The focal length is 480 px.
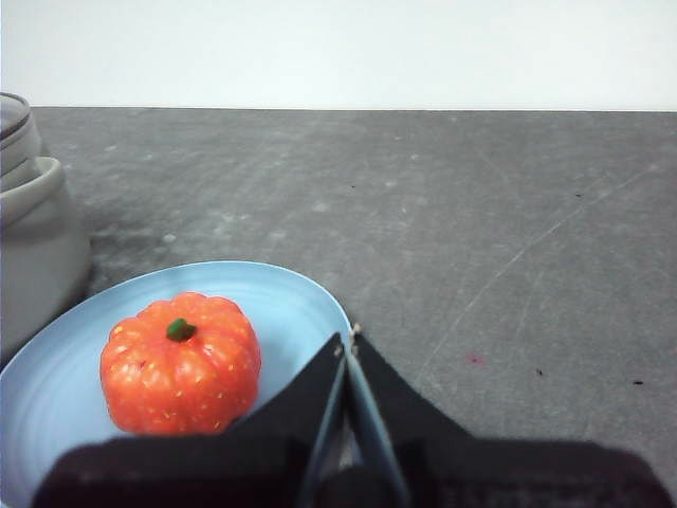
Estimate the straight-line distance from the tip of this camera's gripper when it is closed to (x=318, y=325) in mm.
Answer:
184

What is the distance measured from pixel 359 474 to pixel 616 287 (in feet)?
1.070

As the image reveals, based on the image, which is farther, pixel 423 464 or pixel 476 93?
pixel 476 93

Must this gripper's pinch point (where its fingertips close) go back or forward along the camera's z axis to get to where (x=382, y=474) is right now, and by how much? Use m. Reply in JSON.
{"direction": "back", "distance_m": 0.054}

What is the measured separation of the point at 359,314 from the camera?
33.7cm

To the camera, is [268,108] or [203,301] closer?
[203,301]

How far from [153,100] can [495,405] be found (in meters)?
0.794

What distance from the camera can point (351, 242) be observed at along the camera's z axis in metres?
0.417

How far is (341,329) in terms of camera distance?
29.6 cm

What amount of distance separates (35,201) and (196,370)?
12.9 centimetres

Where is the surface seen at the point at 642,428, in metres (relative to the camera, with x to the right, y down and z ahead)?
(0.153, 0.091, 0.247)

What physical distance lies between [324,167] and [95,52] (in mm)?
526

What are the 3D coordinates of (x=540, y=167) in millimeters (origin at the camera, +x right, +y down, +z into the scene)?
(211, -93, 524)

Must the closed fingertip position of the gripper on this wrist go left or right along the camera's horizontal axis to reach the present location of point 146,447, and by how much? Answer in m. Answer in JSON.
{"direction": "left", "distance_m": 0.023}

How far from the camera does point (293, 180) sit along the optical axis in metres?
0.539

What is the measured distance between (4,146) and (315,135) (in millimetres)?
428

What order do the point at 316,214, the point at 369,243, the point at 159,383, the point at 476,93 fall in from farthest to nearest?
the point at 476,93, the point at 316,214, the point at 369,243, the point at 159,383

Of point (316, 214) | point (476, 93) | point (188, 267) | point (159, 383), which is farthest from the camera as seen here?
point (476, 93)

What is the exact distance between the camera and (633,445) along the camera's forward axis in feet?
0.785

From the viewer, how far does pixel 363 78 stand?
0.737 m

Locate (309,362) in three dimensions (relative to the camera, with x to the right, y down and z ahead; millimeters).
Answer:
(-8, 25, 107)

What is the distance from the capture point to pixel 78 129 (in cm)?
75.0

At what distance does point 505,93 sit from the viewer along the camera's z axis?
0.699 meters

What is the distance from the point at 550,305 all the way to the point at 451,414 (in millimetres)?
120

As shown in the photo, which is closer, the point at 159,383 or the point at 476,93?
the point at 159,383

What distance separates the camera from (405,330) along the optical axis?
0.319 meters

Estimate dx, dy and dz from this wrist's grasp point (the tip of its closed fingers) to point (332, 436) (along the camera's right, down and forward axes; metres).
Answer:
(-0.003, 0.012, -0.035)
